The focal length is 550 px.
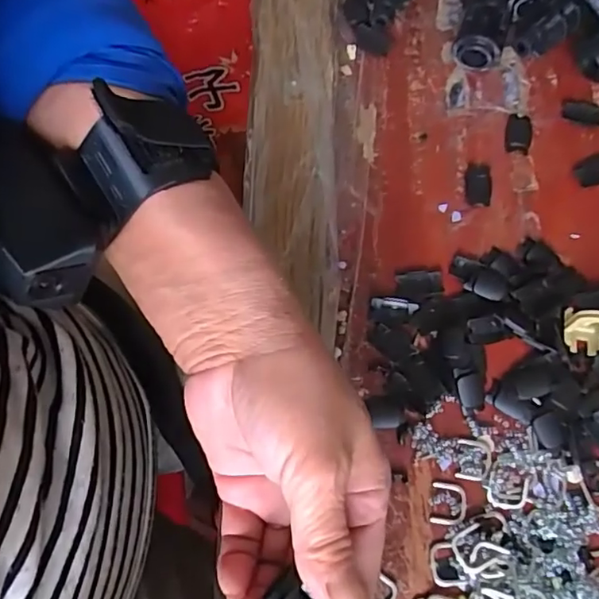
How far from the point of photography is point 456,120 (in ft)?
1.029

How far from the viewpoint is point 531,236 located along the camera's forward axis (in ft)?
0.976

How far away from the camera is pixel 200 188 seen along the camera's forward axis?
0.662 ft

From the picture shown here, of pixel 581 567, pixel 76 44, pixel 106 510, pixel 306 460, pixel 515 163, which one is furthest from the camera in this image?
pixel 515 163

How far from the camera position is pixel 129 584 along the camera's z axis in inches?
12.02

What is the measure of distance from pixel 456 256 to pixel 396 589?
6.52 inches

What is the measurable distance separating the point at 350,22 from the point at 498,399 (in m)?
0.231

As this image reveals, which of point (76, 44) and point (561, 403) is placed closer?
point (76, 44)

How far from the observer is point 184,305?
19.8 cm

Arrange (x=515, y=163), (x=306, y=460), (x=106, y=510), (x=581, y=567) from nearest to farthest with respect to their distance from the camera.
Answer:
(x=306, y=460) < (x=581, y=567) < (x=106, y=510) < (x=515, y=163)

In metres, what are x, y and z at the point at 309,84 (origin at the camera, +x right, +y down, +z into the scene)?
(0.005, -0.119, 0.301)

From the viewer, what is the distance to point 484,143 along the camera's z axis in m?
0.307

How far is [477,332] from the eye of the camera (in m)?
0.274

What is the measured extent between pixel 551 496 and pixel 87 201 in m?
0.243

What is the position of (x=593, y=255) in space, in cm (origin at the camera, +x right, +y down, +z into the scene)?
(15.8, -2.4, 29.3)

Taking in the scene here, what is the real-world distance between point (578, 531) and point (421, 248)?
15.5 cm

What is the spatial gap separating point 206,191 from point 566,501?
218 mm

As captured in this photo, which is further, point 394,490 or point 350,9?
point 350,9

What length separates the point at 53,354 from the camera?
0.267 m

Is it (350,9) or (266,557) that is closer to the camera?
(266,557)

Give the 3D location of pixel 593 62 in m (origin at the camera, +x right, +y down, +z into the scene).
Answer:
(0.164, -0.133, 0.306)

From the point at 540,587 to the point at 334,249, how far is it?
0.185 m

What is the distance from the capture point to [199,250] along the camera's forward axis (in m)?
0.198
